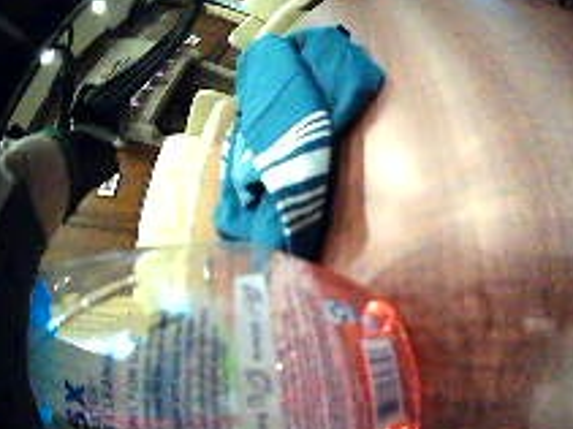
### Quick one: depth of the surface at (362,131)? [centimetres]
14.0 cm

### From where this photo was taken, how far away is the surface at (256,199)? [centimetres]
18.2 cm

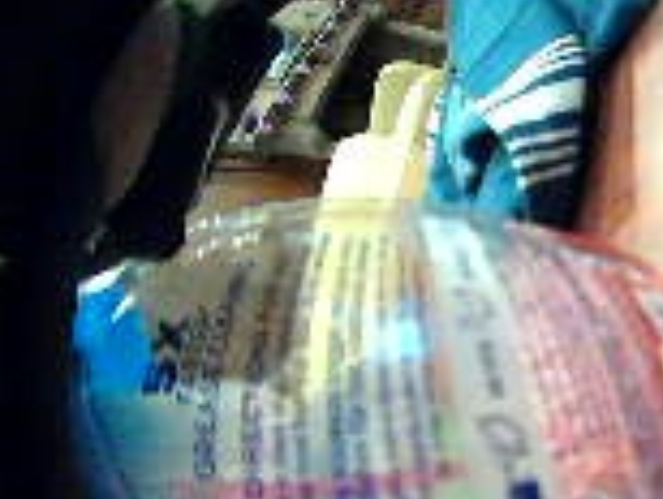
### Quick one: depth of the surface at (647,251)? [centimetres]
8.0 cm

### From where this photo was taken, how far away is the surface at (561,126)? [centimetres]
11.3 cm

